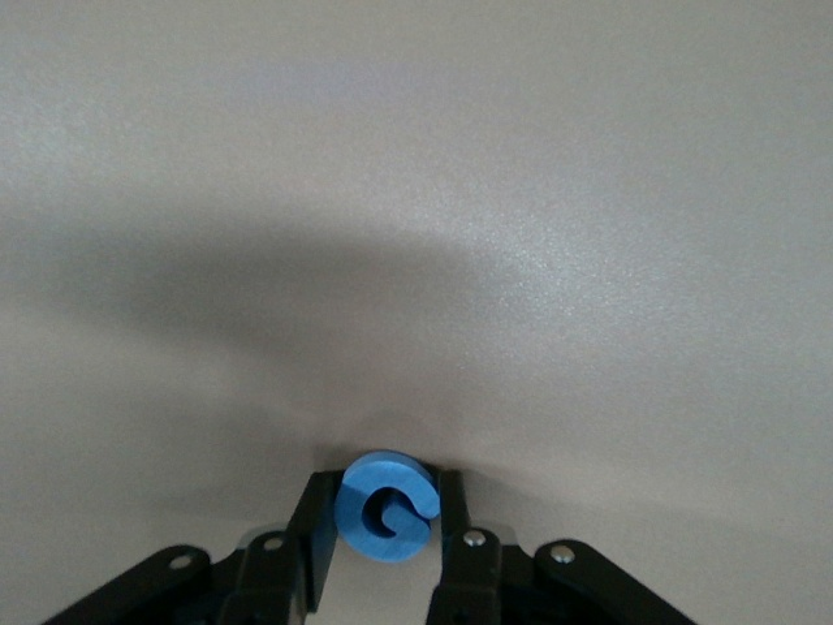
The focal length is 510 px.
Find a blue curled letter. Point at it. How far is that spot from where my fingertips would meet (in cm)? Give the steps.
Where the fingertips would meet: pixel (386, 497), depth ≈ 16.4 cm
Blue curled letter: pixel (385, 500), depth ≈ 15.5 cm
Forward = object depth - fingertip depth = 15.5 - 16.4 = -0.9 cm
Right of the fingertips ≈ 0.1 cm
Down from the fingertips ≈ -0.2 cm
Distance = √(forward² + right² + down²) = √((-0.9)² + 0.1² + (-0.2)²) = 0.9 cm
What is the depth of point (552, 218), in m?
0.152
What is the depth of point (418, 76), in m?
0.148
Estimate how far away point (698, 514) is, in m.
0.161
